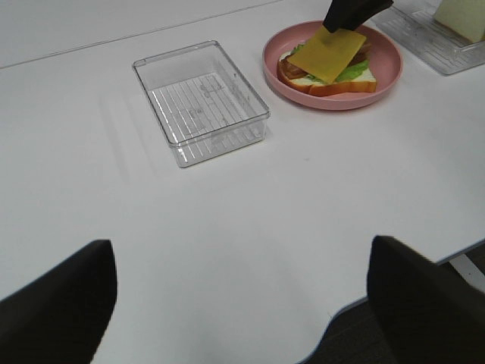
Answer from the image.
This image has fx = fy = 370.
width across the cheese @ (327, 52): 6.6 cm.
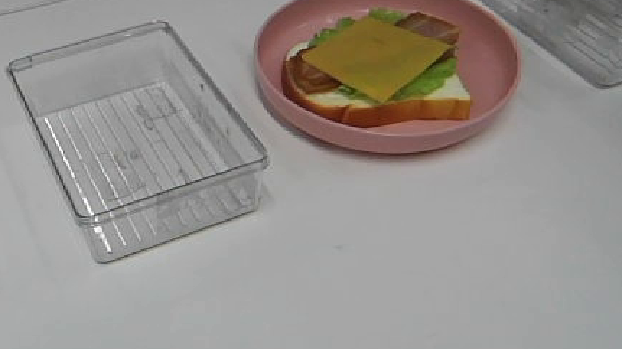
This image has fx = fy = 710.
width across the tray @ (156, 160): 13.7 cm.
